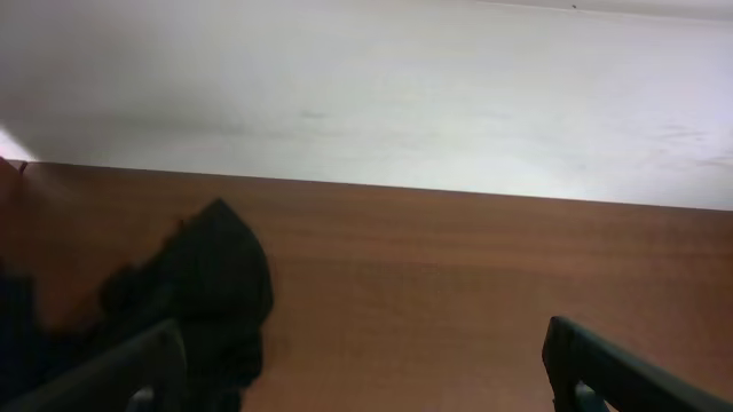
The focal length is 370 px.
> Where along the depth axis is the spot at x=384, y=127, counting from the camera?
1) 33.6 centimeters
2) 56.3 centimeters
2
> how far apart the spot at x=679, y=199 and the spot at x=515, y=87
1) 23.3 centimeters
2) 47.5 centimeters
2
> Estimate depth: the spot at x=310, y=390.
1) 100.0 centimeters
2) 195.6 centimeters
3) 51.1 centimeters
3
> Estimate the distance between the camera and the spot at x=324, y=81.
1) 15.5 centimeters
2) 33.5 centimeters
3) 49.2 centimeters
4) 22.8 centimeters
3
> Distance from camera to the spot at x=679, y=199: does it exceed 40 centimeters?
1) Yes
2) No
1
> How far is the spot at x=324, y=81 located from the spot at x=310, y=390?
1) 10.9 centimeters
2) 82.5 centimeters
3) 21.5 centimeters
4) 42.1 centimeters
4
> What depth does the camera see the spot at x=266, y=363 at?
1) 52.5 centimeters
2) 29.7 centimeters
1
